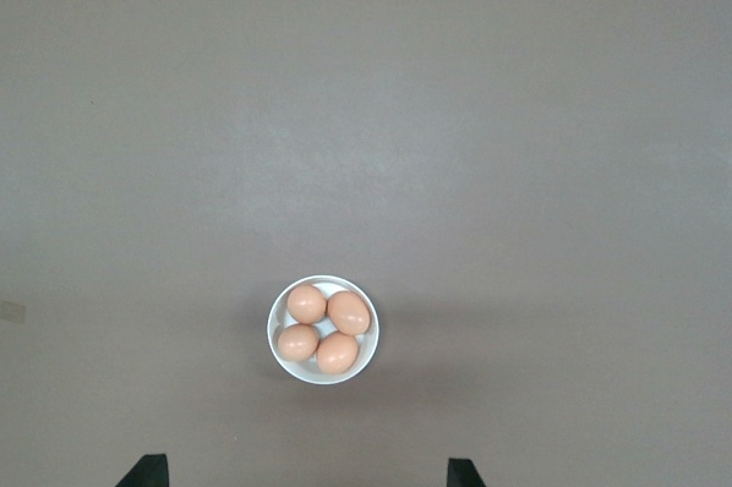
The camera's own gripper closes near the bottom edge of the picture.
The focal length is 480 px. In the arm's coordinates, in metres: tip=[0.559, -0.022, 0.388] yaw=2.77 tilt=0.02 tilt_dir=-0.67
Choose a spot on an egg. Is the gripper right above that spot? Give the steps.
Egg: at (349, 315)
Going straight down, the gripper lands at: (336, 315)
Offset right in the image ≈ 0.014 m
Offset up in the image ≈ 0.001 m
Image right, in the arm's axes = (cos(yaw), sin(yaw)) = (cos(2.77), sin(2.77)) = (-0.932, 0.363)
Image up, in the arm's axes = (-sin(yaw), cos(yaw)) = (-0.363, -0.932)
Move = offset right * image right + offset up * image up = 0.014 * (-0.932, 0.363) + 0.001 * (-0.363, -0.932) = (-0.013, 0.004) m
Goal = tip + move = (0.559, -0.022) + (-0.013, 0.004) = (0.546, -0.018) m
Length of the move = sqrt((-0.013)^2 + 0.004^2) = 0.014 m
Lined up (within 0.02 m)? 0.014 < 0.02, so yes
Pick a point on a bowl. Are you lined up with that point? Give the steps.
Bowl: at (306, 370)
Going straight down, the gripper lands at: (336, 315)
Offset right in the image ≈ -0.035 m
Offset up in the image ≈ -0.062 m
Image right, in the arm's axes = (cos(yaw), sin(yaw)) = (cos(2.77), sin(2.77)) = (-0.932, 0.363)
Image up, in the arm's axes = (-sin(yaw), cos(yaw)) = (-0.363, -0.932)
Move = offset right * image right + offset up * image up = -0.035 * (-0.932, 0.363) + (-0.062) * (-0.363, -0.932) = (0.055, 0.045) m
Goal = tip + move = (0.559, -0.022) + (0.055, 0.045) = (0.614, 0.023) m
Length of the move = sqrt(0.055^2 + 0.045^2) = 0.071 m
Lined up (within 0.02 m)? 0.071 >= 0.02, so no
